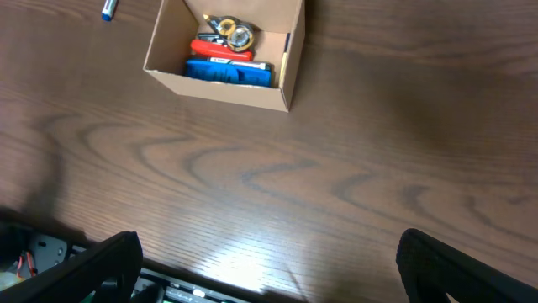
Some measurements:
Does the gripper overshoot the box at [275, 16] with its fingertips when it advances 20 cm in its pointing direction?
No.
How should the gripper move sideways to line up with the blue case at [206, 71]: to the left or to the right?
Left.
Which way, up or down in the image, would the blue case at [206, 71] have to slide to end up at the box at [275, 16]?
Up.
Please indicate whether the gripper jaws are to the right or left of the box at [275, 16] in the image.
Left.
